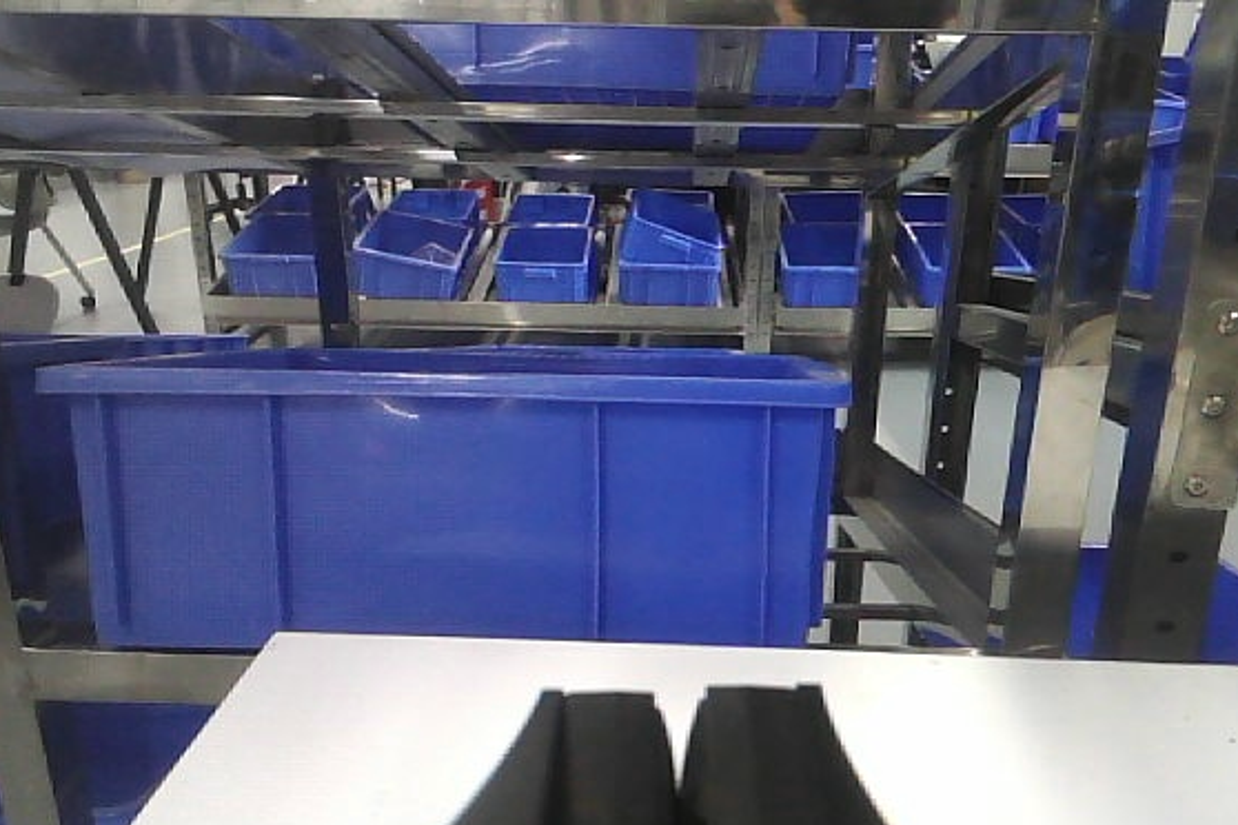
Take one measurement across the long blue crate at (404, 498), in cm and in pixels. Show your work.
Real span: about 43.9 cm
Endpoints: (81, 501), (829, 495)
Span in the image = sqrt((829 - 81)^2 + (501 - 495)^2) = 748 px
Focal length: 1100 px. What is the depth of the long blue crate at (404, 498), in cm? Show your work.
Depth = focal length * real span / span in the image = 1100 * 43.9 / 748 = 64.6 cm
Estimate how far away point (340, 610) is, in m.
0.654
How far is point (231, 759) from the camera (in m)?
0.478
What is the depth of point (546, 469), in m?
0.632
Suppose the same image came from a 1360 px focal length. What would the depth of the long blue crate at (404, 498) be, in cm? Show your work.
Depth = focal length * real span / span in the image = 1360 * 43.9 / 748 = 79.8 cm
